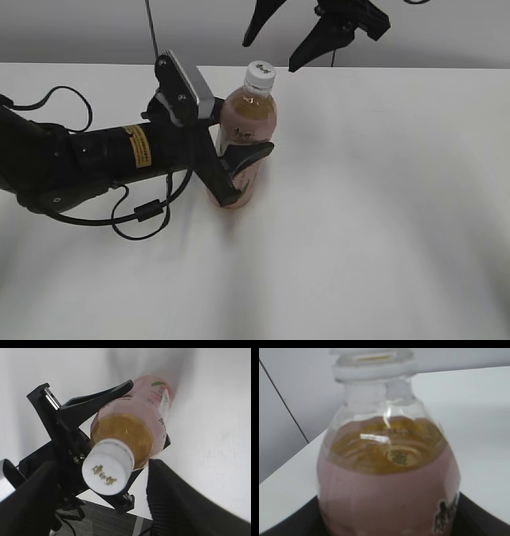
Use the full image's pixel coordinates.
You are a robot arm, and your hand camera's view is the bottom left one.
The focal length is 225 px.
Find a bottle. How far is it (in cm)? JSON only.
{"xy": [140, 425], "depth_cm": 13.9}
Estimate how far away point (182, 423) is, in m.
0.331
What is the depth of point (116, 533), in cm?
153.1
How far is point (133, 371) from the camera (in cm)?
33.9
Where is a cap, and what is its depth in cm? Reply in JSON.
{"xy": [108, 466], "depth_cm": 10.8}
